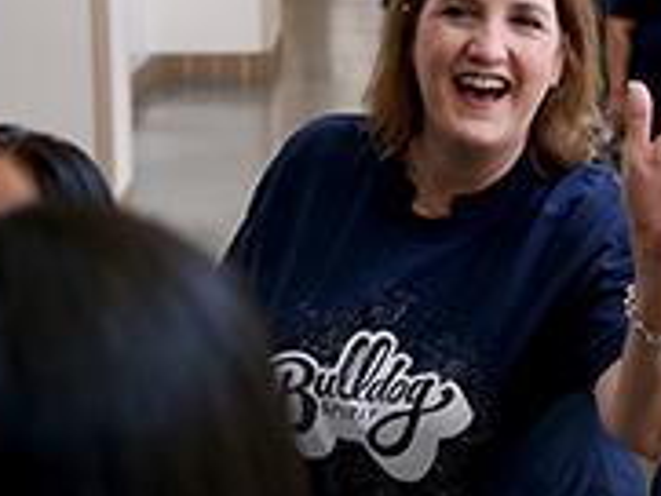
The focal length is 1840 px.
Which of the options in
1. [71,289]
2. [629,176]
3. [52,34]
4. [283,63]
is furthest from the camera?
[283,63]

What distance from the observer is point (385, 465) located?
7.02 feet

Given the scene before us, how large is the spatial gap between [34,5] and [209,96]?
5502 mm

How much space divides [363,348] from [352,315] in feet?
0.15

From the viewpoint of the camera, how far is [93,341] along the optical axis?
84 centimetres

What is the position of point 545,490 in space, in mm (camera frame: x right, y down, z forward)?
(256, 289, 2172)

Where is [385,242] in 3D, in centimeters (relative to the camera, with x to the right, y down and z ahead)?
(7, -1, 223)

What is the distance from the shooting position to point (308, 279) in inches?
88.1

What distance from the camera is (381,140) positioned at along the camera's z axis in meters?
2.33

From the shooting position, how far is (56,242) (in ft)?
2.85

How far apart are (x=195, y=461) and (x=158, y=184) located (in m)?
9.62

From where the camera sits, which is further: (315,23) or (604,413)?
(315,23)

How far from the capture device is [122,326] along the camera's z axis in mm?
846

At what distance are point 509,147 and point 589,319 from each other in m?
0.26

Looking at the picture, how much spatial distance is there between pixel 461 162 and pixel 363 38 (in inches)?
615

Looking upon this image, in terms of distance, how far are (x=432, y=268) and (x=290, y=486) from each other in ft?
4.33

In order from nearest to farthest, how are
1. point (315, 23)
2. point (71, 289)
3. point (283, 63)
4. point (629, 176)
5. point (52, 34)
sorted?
point (71, 289)
point (629, 176)
point (52, 34)
point (283, 63)
point (315, 23)

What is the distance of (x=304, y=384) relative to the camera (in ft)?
7.11

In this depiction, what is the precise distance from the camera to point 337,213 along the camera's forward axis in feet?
7.51

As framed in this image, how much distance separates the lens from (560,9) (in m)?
2.33

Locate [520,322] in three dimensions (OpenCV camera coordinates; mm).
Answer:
(221, 87, 2131)

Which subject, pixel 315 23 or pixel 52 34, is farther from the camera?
pixel 315 23

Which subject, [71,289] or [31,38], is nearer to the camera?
[71,289]
